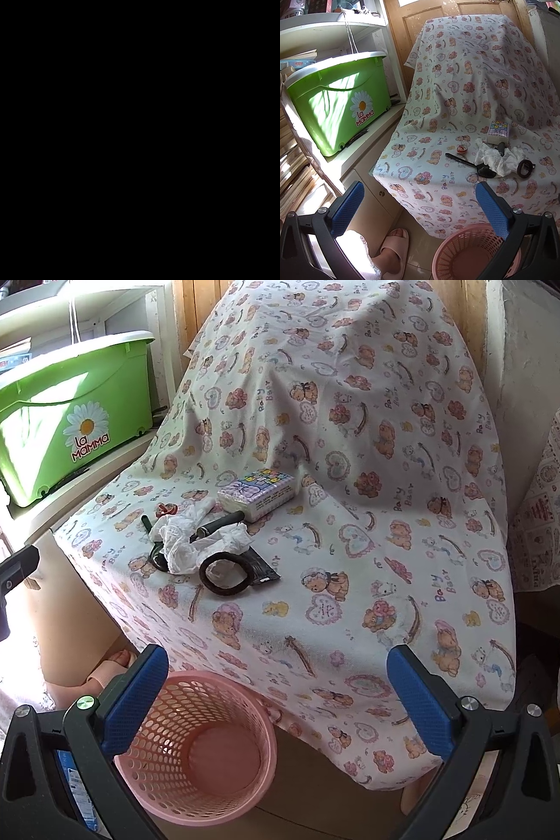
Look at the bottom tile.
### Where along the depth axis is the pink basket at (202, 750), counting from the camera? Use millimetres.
432

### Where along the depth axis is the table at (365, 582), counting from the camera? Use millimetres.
194

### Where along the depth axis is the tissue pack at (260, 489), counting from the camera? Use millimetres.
263

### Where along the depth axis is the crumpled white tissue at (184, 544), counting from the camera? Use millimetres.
212

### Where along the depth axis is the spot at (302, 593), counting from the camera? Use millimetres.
200

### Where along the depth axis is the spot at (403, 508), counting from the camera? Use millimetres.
284

